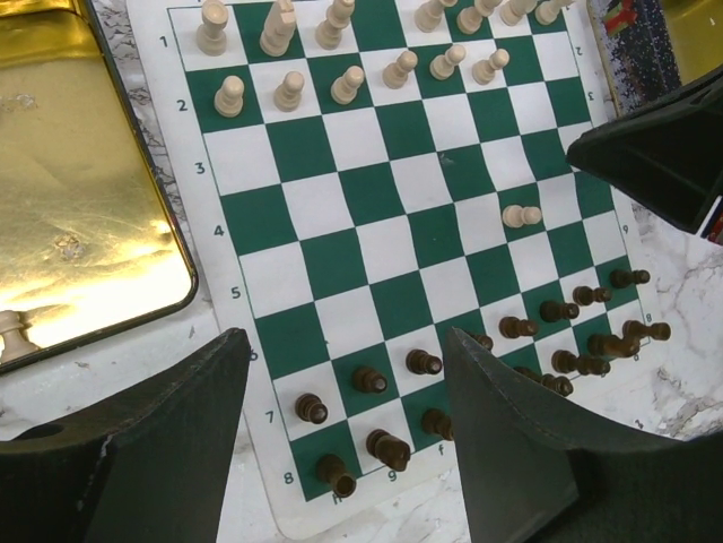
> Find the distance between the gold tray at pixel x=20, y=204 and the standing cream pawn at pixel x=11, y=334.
Looks like 6.5 cm.
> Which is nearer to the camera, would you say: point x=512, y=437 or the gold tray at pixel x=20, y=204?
Point x=512, y=437 is closer.
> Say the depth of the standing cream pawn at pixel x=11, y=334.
About 23.2 cm.
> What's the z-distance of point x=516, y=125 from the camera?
Its depth is about 36.2 cm.
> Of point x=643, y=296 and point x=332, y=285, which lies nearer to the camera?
Going with point x=332, y=285.
